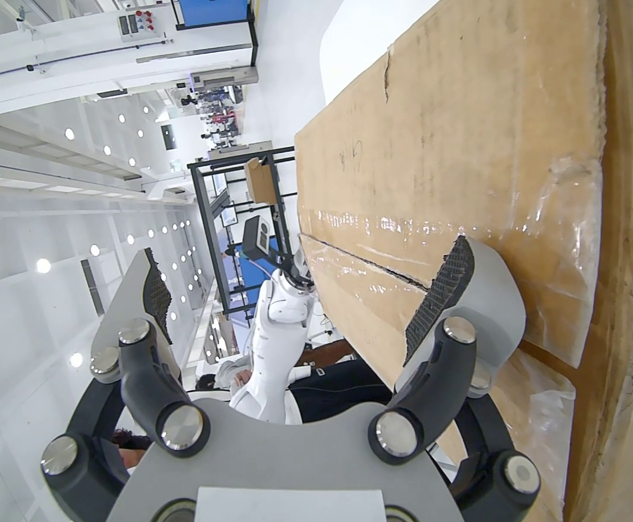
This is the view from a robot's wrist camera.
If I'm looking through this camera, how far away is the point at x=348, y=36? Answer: Approximately 44.7 cm.
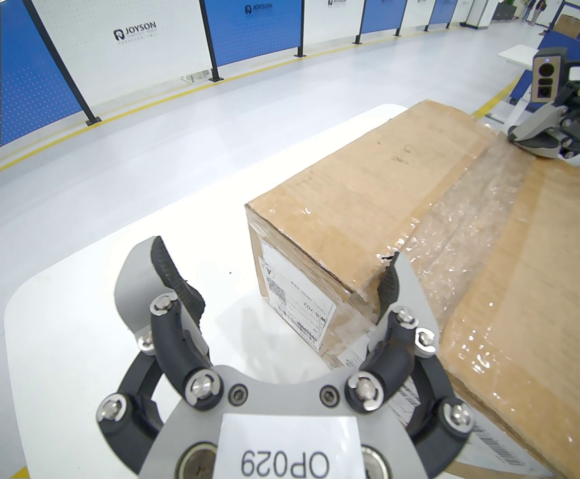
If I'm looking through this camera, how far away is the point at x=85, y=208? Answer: Approximately 135.5 cm.
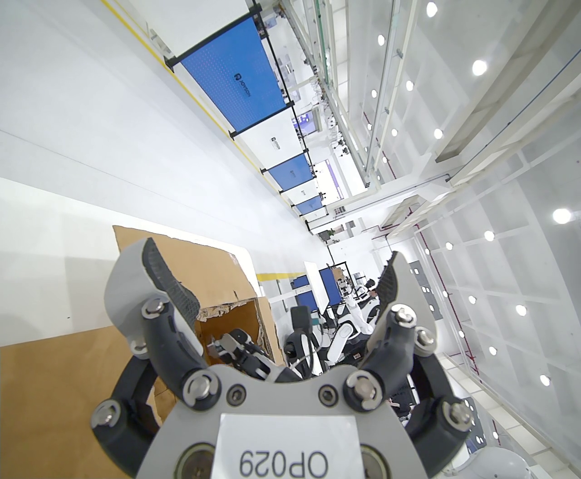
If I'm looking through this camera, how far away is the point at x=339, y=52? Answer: Approximately 671.1 cm.
